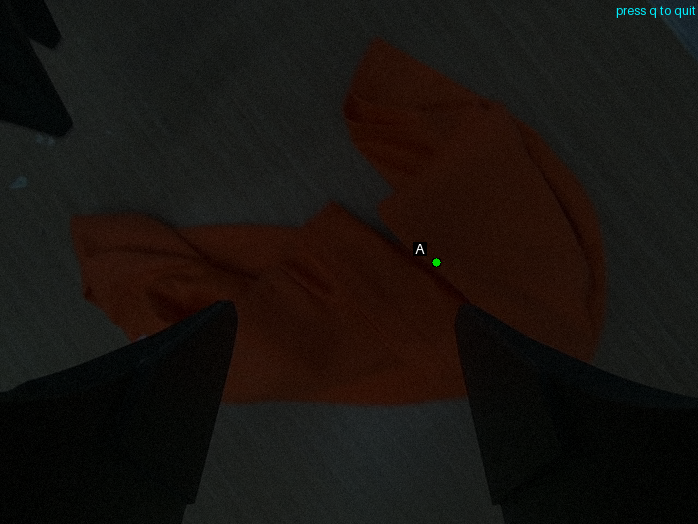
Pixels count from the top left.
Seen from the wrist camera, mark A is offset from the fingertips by 6 cm right.
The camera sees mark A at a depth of 28 cm.
